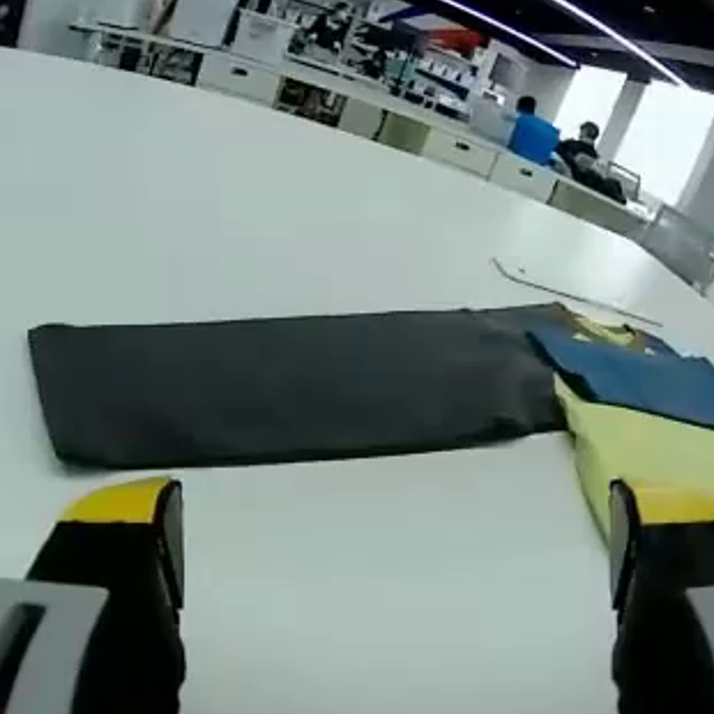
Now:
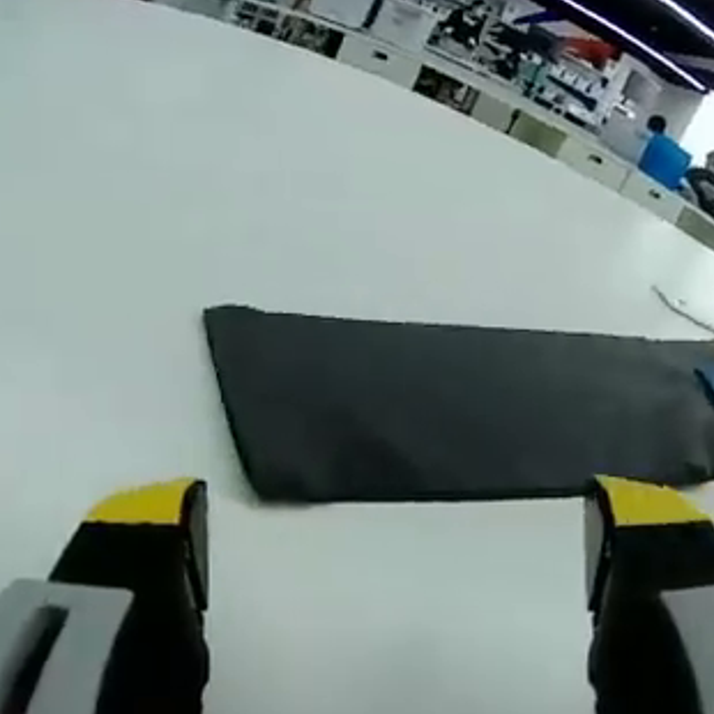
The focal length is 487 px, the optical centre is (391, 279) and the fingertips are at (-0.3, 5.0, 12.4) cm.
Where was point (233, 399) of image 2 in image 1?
[50, 406]
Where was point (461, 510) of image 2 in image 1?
[264, 472]
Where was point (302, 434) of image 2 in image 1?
[115, 427]
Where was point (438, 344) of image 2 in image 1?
[252, 336]
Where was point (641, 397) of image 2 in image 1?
[456, 363]
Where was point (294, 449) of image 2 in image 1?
[102, 440]
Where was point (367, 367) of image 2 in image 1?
[173, 364]
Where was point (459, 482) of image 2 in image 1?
[256, 449]
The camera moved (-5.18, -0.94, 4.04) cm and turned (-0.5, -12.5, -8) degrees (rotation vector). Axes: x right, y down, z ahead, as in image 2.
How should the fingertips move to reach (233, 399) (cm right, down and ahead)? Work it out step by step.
Same point in image 1: (50, 406)
Lens distortion: too large to triangulate
Estimated depth ~ 16.2 cm
Right of the camera ~ -5.6 cm
Down from the camera ~ 4.2 cm
From the fingertips = (right, down, depth) - fingertips = (-5.6, 4.2, 16.2) - (-0.3, 5.0, 12.4) = (-5.3, -0.8, 3.8) cm
Would closing now pinch that exact spot? no
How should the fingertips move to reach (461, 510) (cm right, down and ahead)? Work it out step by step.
Same point in image 1: (264, 472)
Lens distortion: too large to triangulate
Estimated depth ~ 16.1 cm
Right of the camera ~ 2.6 cm
Down from the camera ~ 8.4 cm
From the fingertips = (right, down, depth) - fingertips = (2.6, 8.4, 16.1) - (-0.3, 5.0, 12.4) = (2.9, 3.4, 3.7) cm
Would closing now pinch that exact spot? no
